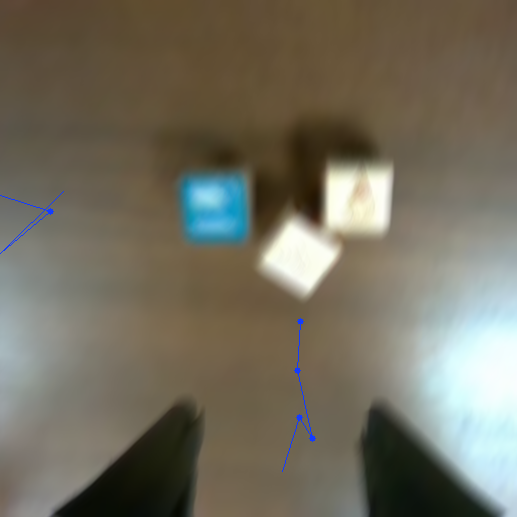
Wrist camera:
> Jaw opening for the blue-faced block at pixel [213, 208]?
0.033 m
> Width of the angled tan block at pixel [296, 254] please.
0.035 m
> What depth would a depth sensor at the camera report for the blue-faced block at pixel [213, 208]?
0.228 m
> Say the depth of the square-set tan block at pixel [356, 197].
0.225 m
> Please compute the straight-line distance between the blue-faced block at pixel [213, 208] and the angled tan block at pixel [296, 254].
0.048 m
